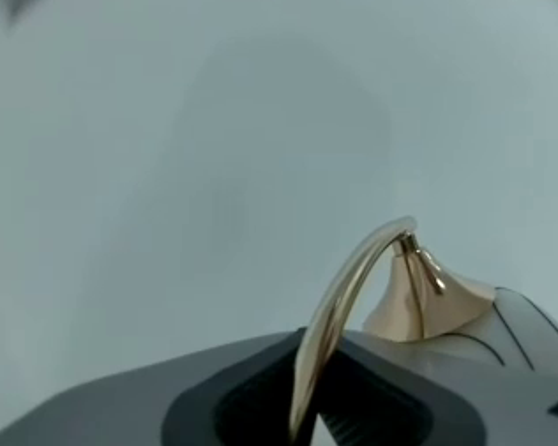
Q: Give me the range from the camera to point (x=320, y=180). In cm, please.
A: 28.4 centimetres
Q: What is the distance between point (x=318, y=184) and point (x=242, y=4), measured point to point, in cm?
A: 29.5 centimetres
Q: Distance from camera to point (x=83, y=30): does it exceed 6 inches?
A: Yes
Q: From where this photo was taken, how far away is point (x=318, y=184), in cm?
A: 28.3 centimetres
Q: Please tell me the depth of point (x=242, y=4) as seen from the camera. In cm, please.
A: 31.6 centimetres
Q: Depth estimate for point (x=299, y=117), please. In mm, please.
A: 289 millimetres
